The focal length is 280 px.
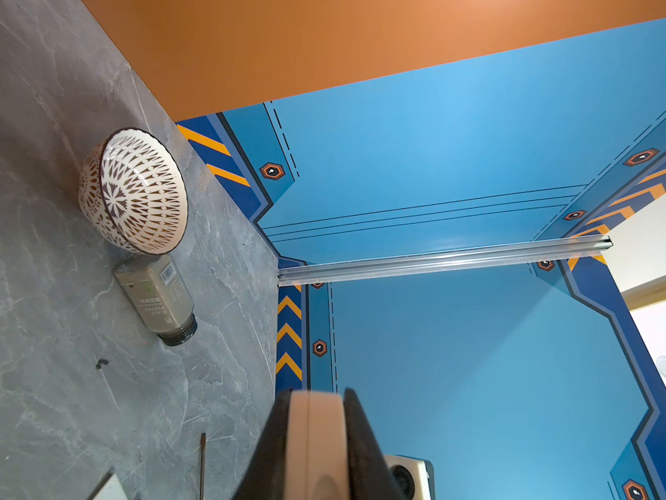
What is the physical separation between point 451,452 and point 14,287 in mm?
854

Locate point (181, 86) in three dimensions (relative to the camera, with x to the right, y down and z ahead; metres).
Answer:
(-0.202, -0.202, 0.356)

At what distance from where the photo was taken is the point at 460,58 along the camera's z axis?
35.6cm

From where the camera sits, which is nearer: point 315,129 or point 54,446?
point 54,446

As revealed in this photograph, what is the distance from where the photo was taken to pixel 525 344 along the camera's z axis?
78.3cm

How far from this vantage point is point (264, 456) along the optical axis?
60mm

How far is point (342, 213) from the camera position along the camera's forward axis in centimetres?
66.1

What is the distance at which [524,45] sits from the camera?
35.1 centimetres

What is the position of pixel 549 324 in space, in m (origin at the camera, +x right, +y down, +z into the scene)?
(0.580, 0.186, 0.793)

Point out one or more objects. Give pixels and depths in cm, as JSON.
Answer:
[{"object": "pepper bottle", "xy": [157, 298], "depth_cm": 28.8}, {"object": "patterned bowl", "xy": [135, 191], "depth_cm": 29.4}, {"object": "remote", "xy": [317, 446], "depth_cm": 6.8}]

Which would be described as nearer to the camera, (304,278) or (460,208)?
(460,208)

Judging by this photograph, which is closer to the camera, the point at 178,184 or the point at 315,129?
the point at 178,184

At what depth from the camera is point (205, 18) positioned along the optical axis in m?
0.29

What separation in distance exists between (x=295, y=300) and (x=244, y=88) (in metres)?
0.65

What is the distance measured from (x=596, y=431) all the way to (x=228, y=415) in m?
0.83

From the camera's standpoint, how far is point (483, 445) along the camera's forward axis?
2.320 feet

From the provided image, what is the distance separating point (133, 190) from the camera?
0.959 ft

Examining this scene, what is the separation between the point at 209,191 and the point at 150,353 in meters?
0.27
